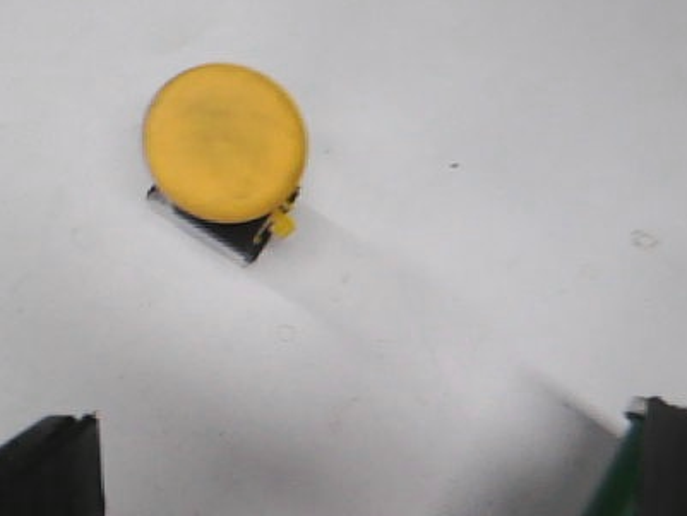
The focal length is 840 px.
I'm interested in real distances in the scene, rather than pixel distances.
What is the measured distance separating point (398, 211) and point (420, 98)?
40mm

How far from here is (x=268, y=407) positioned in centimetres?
26.1

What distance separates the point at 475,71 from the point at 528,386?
0.355ft

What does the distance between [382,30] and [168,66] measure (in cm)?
7.2

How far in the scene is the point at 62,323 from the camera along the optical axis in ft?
0.84

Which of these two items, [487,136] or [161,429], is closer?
[161,429]

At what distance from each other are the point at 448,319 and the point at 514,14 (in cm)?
11.0

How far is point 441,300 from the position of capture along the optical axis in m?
0.27

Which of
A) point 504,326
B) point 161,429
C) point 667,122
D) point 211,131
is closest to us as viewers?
point 211,131

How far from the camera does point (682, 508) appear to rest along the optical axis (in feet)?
0.34

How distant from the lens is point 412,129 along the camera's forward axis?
11.11 inches

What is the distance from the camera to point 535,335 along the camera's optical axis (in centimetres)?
27.7

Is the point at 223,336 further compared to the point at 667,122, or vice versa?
the point at 667,122

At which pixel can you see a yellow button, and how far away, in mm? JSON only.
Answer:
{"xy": [228, 144], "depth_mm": 196}

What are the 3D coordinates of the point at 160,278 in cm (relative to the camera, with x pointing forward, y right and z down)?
(26.3, -5.7, 0.6)

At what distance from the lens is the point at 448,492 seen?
0.26 meters

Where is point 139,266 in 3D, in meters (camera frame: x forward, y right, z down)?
(0.262, -0.063, 0.003)

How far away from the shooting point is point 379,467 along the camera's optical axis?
0.26 meters
